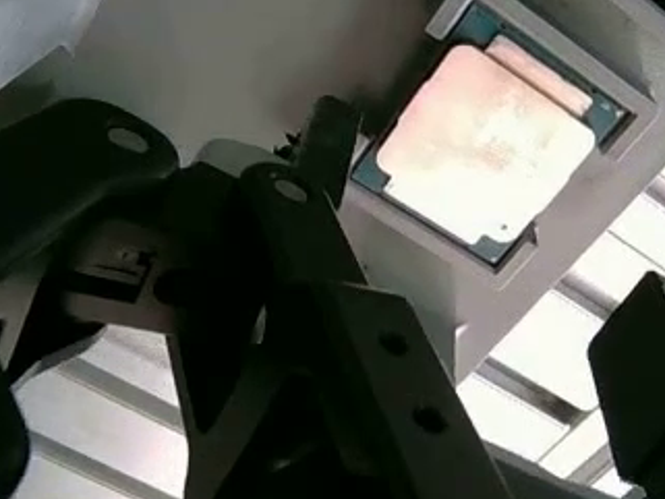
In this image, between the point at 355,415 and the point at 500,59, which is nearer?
the point at 355,415

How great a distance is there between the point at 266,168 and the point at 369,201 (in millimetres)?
98

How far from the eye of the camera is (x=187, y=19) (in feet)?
0.681

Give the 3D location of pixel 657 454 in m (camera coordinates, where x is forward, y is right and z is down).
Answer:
(0.121, 0.050, 0.032)

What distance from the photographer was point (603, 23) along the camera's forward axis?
0.633ft

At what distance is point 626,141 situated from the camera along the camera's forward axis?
0.194 metres

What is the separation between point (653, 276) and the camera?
0.143 meters

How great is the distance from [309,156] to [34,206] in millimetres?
47

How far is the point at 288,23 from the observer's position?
0.671ft

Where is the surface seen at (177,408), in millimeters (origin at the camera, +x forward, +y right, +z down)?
(286, -52, 54)

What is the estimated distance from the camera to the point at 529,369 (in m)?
0.258

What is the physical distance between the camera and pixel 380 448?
0.074 metres

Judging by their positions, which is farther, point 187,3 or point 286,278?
point 187,3

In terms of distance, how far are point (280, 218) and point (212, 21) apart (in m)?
0.116

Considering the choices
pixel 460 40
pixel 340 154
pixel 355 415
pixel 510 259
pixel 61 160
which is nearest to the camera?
pixel 355 415

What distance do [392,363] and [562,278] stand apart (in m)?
0.170

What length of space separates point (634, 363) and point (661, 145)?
0.091m

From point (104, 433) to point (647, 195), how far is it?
0.197m

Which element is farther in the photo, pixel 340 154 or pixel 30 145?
pixel 340 154

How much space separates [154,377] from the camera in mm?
279

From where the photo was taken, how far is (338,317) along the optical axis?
0.287 feet

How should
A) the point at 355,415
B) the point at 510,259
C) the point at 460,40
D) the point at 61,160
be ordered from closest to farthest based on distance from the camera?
the point at 355,415, the point at 61,160, the point at 460,40, the point at 510,259

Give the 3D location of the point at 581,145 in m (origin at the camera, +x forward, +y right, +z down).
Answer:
(0.194, 0.060, -0.025)
